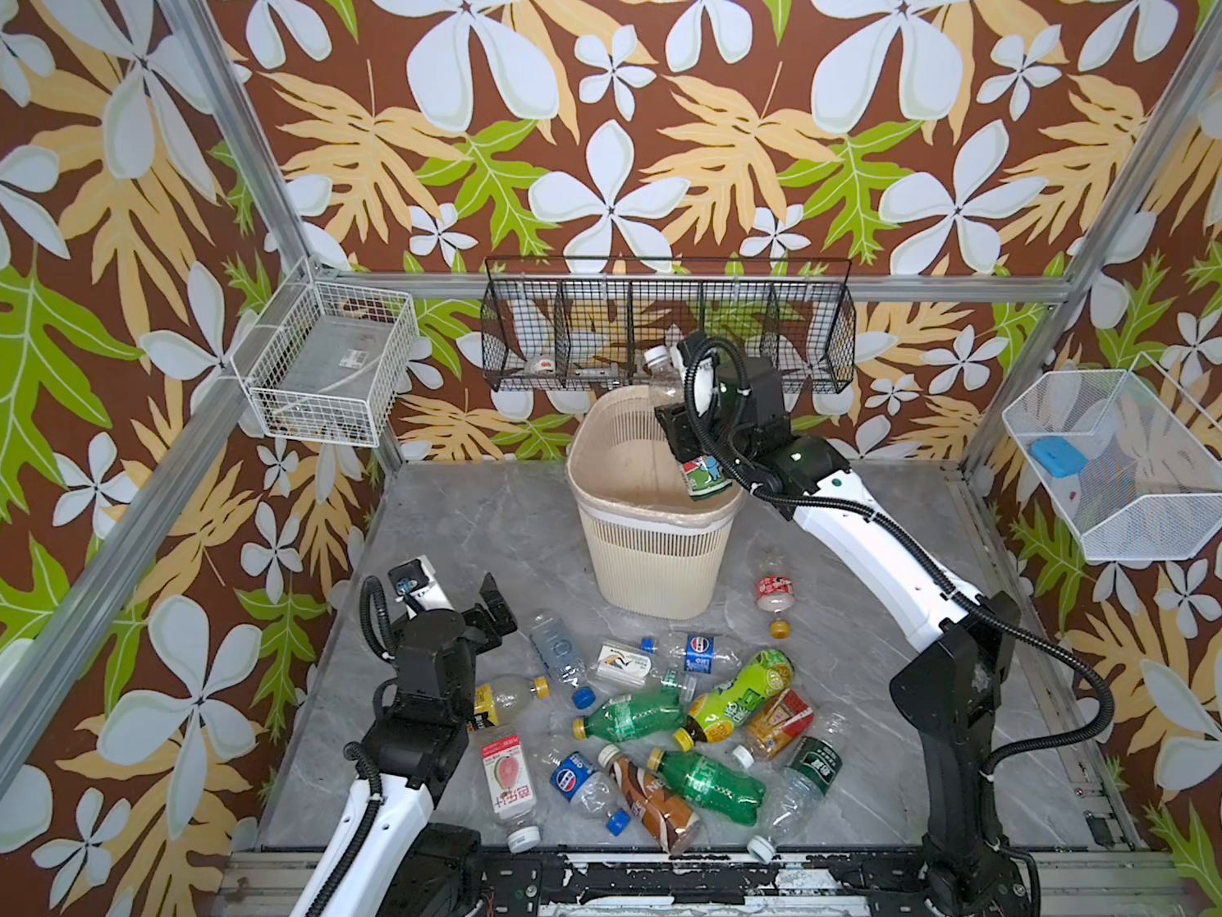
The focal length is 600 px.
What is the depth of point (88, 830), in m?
0.576
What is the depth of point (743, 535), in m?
1.108
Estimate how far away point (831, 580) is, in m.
1.055
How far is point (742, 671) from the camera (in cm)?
90.2
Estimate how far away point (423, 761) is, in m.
0.545
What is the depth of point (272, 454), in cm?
86.7
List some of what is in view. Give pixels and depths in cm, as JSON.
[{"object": "black base rail", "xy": [553, 890], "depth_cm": 76.4}]
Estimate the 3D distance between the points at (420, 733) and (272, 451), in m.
0.538
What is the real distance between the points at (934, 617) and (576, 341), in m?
0.725
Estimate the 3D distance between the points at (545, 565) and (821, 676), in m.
0.503
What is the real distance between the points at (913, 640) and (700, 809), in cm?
40.6
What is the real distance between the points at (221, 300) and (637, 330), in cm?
57.1
